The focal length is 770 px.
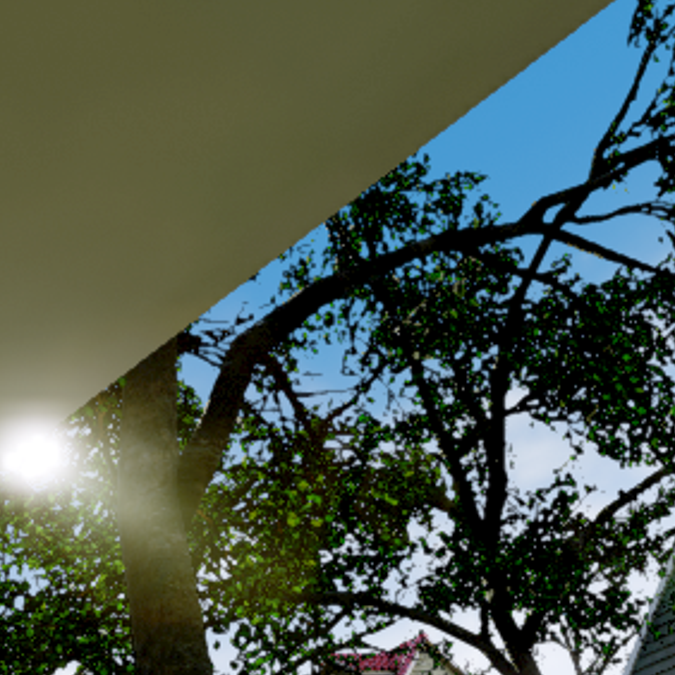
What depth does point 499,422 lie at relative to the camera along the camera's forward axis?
693 inches

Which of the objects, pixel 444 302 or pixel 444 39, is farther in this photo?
pixel 444 302

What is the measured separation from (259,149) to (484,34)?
329 mm

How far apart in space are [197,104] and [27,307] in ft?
1.39

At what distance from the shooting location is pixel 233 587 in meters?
12.4

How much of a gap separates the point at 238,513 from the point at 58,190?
1685 cm

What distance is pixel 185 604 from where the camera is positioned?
7.34 meters

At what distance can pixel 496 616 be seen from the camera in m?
16.1

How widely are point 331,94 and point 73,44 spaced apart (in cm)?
29

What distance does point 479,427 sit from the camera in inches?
680

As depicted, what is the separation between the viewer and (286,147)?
1147 millimetres

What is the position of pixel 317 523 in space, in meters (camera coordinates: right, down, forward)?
(-0.32, 3.17, 12.94)

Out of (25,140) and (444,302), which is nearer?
(25,140)

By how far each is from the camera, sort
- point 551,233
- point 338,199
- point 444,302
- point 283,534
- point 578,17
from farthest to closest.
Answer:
point 444,302 → point 283,534 → point 551,233 → point 338,199 → point 578,17

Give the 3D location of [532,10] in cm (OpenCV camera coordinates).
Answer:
(26, -40, 106)

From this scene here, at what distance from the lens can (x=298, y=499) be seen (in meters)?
12.4

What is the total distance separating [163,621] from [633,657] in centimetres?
1316

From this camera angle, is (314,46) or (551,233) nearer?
(314,46)

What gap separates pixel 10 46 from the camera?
3.22ft

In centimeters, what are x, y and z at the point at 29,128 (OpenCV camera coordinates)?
(-34, -22, 106)

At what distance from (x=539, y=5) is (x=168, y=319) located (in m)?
0.73

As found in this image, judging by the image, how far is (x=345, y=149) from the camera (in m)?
1.17

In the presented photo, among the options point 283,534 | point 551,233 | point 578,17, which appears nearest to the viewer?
point 578,17
